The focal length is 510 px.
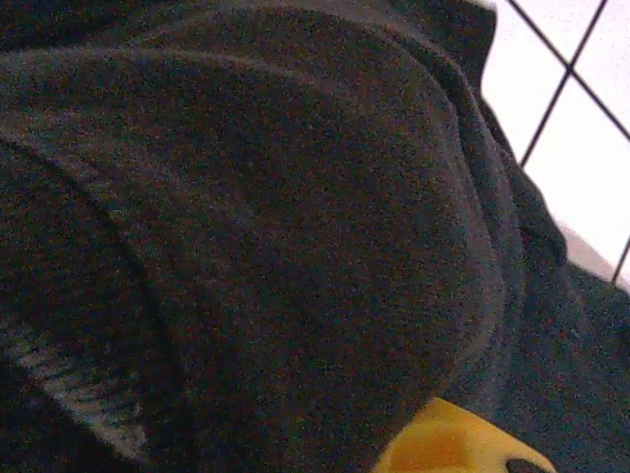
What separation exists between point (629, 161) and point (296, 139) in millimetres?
297

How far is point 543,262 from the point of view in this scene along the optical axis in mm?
259

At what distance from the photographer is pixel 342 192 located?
85mm

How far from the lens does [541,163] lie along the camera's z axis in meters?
0.276

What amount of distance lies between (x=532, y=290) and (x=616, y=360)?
7.1cm

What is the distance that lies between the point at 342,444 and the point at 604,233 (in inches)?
11.51

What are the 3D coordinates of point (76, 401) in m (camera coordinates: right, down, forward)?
(-0.024, 0.016, 0.051)

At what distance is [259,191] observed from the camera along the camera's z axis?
0.077 metres

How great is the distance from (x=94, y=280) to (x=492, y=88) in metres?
0.249

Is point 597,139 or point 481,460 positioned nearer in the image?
point 481,460

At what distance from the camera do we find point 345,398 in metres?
0.066

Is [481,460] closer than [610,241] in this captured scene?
Yes

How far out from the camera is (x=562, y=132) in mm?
282

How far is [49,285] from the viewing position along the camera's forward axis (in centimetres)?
5.1

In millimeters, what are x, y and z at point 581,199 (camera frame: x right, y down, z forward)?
(152, -21, 291)

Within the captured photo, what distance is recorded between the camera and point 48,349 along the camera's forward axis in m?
0.050

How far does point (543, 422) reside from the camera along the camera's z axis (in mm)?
250

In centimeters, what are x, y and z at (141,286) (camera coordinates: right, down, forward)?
(-1.8, 0.5, 5.3)

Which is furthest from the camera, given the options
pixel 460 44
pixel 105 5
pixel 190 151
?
pixel 460 44

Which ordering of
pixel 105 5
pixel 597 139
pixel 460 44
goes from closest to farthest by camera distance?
1. pixel 105 5
2. pixel 460 44
3. pixel 597 139

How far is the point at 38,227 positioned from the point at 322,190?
0.044 metres

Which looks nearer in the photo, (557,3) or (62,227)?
(62,227)

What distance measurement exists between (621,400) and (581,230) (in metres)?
0.092
